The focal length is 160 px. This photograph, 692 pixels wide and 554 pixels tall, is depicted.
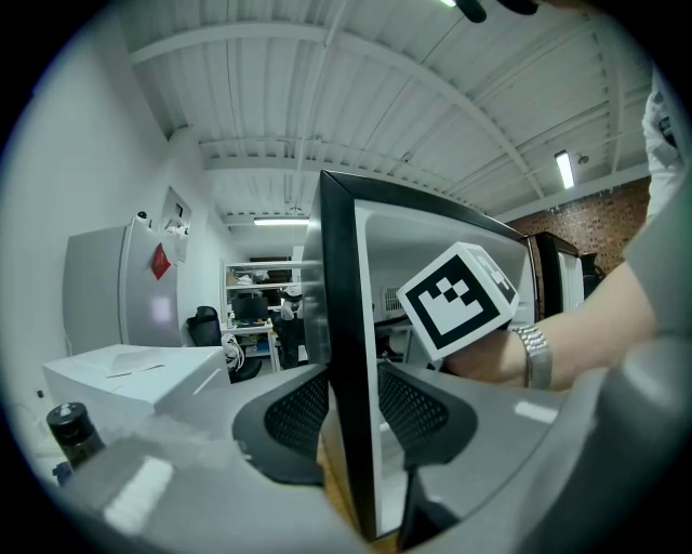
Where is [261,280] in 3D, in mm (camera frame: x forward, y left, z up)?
(3126, 1889, 12)

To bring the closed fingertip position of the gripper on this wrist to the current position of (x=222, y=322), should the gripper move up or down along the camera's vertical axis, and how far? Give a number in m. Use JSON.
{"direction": "down", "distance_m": 0.646}

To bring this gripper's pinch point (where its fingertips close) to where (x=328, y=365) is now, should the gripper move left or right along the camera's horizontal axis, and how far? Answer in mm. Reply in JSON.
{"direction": "left", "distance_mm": 24}

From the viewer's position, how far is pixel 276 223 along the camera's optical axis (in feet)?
8.533

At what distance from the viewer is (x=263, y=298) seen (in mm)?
2709

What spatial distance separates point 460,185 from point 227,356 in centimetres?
417.3

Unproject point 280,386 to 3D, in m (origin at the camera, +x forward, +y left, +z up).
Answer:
(0.064, 0.033, -0.048)

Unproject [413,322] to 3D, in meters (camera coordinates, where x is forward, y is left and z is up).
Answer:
(0.118, -0.047, -0.032)

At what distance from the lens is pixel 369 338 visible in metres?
0.094

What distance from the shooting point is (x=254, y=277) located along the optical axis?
3064mm

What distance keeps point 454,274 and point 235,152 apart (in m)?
2.590

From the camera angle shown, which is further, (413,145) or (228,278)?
(228,278)

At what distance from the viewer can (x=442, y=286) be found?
0.106 m

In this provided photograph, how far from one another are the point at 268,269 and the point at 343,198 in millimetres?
3448

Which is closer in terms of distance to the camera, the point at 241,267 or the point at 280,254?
the point at 241,267

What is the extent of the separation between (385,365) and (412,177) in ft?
9.743

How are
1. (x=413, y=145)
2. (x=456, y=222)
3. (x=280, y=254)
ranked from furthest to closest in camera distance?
1. (x=280, y=254)
2. (x=413, y=145)
3. (x=456, y=222)

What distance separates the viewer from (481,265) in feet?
0.303

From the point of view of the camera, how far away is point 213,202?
2.061 m

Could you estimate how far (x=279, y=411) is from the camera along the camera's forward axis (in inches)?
2.09

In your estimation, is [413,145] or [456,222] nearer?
[456,222]

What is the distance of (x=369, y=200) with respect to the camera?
0.344ft

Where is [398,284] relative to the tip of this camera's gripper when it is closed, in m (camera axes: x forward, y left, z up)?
(0.244, -0.094, 0.047)

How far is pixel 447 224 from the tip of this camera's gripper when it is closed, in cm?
13.5

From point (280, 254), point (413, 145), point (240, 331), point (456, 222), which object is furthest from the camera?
point (280, 254)

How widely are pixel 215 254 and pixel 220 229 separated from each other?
0.570 meters

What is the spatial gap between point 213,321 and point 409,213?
2060 mm
